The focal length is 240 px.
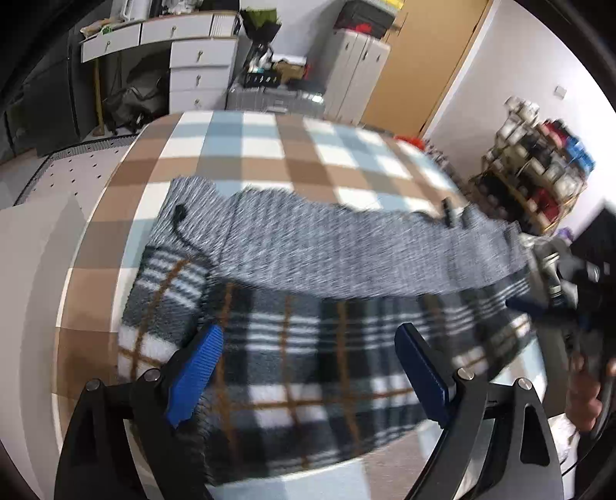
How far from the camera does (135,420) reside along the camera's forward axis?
4.5cm

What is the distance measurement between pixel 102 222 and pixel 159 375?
24.8 centimetres

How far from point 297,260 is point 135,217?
0.665ft

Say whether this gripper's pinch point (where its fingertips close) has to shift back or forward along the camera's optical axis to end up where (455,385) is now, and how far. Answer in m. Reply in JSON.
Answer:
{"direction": "back", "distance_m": 0.067}

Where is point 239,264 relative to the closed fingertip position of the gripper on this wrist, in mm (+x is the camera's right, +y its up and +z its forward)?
(-44, 34, 24)

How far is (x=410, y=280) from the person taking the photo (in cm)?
18.6

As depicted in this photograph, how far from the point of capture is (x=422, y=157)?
0.531 meters

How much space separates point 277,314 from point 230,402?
6.1 centimetres

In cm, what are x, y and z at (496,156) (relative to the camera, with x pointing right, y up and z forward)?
(115.0, 64.8, 98.6)

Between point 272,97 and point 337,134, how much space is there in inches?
26.66

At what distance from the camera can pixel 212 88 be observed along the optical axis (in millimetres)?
949

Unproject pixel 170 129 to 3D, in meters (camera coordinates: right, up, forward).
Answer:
(-0.243, 0.241, 0.329)

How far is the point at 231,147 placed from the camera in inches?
13.08

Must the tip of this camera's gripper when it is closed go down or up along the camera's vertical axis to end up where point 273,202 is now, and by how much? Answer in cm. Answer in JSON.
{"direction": "up", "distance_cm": 8.3}

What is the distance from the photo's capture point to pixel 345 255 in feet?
0.599

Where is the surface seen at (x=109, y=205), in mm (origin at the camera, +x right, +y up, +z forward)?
(-245, 74, 219)

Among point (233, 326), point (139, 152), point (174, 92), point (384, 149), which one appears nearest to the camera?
point (233, 326)

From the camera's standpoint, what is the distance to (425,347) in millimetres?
87

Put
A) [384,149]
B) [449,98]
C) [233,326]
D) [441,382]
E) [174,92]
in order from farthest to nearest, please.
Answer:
[449,98], [174,92], [384,149], [233,326], [441,382]

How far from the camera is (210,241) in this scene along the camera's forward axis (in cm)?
15.4

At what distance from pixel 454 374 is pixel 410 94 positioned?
2225mm

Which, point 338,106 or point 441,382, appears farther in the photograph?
point 338,106

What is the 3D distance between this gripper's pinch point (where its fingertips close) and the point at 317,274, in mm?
48

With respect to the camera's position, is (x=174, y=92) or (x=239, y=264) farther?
(x=174, y=92)

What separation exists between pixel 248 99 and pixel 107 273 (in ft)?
3.354

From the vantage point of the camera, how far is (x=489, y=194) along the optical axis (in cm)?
113.2

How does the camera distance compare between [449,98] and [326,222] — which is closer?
[326,222]
